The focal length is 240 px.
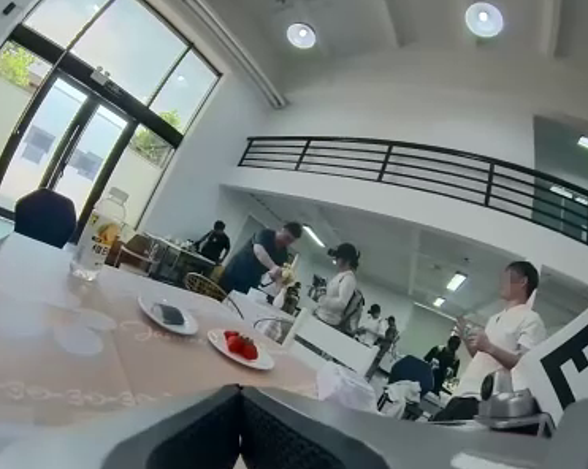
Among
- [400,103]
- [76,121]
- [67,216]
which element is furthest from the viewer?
[400,103]

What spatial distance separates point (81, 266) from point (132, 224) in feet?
13.838

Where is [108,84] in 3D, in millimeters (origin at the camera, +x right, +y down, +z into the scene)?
(-2725, -2505, 2812)

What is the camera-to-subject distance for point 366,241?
4995 mm

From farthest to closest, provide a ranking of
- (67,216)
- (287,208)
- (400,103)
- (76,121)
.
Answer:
(287,208) > (400,103) > (76,121) > (67,216)

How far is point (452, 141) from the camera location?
3.391m

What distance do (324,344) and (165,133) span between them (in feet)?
14.827

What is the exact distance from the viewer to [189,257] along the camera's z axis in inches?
130.96

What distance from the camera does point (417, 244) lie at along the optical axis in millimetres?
4126

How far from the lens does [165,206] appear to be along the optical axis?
158.32 inches

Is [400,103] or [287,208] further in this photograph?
[287,208]

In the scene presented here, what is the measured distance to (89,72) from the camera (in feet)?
8.238

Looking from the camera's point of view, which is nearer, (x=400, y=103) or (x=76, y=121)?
(x=76, y=121)

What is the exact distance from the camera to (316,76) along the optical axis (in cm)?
521.5

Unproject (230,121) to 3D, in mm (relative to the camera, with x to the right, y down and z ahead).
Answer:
(-1273, -2472, 4878)

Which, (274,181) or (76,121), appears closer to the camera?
(76,121)

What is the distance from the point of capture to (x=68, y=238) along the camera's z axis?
1.191 meters

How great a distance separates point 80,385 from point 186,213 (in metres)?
4.714

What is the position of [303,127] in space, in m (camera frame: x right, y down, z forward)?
(0.236, -2.168, 4.810)

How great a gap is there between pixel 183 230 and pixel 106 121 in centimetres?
241.9

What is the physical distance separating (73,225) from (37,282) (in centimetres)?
145.1

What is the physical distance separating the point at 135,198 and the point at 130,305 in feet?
13.927

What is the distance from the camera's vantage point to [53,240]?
42.98 inches
